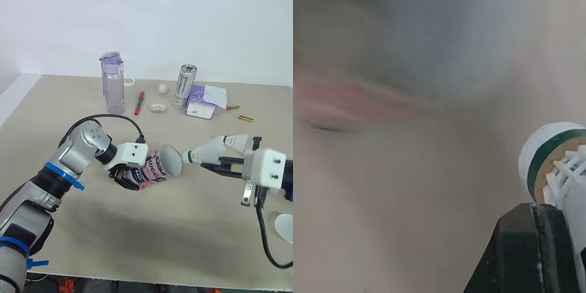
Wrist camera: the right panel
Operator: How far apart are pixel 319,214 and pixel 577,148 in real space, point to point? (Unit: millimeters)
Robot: 152 millimeters
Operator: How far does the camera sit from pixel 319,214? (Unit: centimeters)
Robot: 22.2 centimeters
